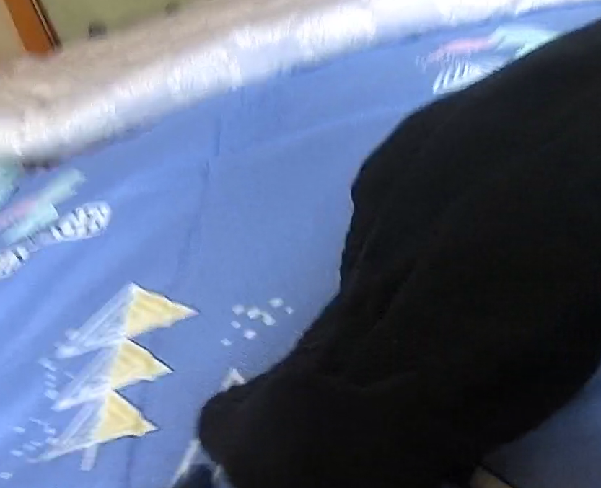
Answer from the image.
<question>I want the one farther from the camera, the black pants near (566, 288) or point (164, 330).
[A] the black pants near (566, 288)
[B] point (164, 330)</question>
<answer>B</answer>
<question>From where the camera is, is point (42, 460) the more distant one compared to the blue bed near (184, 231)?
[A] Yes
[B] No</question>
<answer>B</answer>
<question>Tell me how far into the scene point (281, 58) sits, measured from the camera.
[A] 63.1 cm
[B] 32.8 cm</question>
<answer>A</answer>
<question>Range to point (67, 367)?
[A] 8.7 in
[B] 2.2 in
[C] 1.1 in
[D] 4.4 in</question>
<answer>A</answer>
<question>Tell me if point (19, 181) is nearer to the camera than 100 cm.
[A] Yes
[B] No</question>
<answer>A</answer>
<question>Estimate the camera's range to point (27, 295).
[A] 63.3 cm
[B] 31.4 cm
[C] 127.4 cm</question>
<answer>B</answer>
